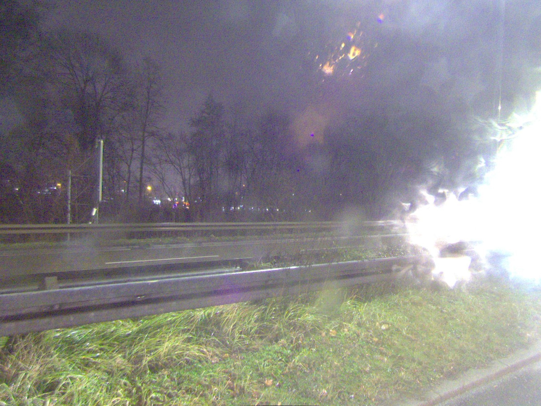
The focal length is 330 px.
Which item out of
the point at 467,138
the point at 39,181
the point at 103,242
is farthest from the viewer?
the point at 467,138

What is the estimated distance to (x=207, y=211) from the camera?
17.9 metres

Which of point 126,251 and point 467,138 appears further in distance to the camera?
point 467,138

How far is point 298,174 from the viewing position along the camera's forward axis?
24077 mm

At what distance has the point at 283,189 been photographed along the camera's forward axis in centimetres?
2304

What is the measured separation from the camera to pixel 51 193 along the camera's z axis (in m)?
14.5

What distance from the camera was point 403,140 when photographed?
81.4ft

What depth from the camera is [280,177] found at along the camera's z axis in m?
21.5

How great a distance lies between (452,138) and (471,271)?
119 feet

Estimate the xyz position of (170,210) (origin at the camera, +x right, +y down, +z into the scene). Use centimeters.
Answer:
(-494, 38, 1669)

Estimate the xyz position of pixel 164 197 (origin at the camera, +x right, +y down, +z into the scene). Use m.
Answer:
(-5.28, -0.27, 16.78)

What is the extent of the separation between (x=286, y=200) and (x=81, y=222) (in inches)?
494

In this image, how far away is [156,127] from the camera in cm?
4101

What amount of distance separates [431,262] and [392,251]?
727 mm

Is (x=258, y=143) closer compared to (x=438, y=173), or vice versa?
(x=258, y=143)

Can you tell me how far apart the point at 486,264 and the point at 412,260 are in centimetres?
241

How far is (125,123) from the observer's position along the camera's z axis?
36.6 meters

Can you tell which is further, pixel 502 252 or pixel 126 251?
pixel 126 251

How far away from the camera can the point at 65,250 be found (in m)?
11.1

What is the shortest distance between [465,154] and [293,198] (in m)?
25.1

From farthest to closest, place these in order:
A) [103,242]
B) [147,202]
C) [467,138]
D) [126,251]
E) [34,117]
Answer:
[467,138] > [34,117] > [147,202] > [103,242] > [126,251]

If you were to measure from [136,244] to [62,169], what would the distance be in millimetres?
3964

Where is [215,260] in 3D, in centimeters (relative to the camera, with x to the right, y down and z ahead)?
(-138, 138, 835)
